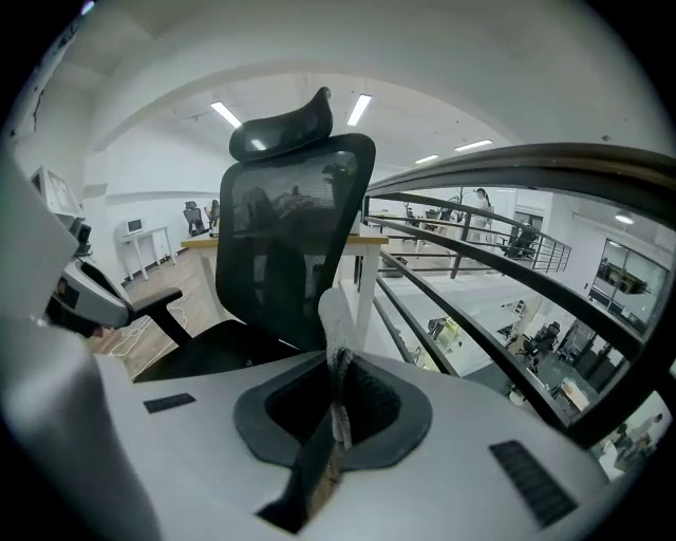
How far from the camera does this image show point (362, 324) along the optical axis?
27.99 inches

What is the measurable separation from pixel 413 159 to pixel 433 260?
14.715 ft

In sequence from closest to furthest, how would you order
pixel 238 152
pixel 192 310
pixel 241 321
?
pixel 238 152
pixel 241 321
pixel 192 310

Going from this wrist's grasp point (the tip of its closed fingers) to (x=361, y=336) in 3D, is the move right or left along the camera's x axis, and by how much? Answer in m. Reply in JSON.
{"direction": "right", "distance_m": 0.116}

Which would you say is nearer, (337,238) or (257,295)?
(337,238)

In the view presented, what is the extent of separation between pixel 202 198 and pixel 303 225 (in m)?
5.158

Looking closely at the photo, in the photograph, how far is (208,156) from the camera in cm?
318.2

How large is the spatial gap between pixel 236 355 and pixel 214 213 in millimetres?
3967

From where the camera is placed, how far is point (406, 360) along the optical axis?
628 millimetres

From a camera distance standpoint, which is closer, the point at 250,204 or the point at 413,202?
the point at 250,204

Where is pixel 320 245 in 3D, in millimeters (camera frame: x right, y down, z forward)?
(-39, -54, 323)

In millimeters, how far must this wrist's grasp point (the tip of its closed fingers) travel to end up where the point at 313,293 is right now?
237

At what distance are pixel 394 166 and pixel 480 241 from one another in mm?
4403

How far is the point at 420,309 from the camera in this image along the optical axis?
153.0cm

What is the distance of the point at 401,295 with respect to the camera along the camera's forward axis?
4.777ft

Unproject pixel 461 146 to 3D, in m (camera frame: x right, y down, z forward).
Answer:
(3.311, -3.430, 3.023)

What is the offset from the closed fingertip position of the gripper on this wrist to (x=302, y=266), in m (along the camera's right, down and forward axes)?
(-0.074, -0.065, 0.238)

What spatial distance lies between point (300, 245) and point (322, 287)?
0.106 meters

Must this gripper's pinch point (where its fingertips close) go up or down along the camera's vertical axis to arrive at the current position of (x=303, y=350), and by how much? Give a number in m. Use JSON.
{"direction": "down", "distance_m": 0.155}

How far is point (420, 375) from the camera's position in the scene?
2.51 inches

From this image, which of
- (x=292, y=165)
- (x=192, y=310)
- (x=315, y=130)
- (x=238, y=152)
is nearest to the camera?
(x=315, y=130)

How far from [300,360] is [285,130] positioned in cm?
52.8

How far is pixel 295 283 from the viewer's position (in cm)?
35.6

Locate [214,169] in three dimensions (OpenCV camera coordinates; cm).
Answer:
(-375.2, -309.6, 358.5)

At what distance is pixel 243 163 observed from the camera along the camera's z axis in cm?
40.5

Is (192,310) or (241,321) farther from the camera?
(192,310)

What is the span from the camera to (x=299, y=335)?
38.2cm
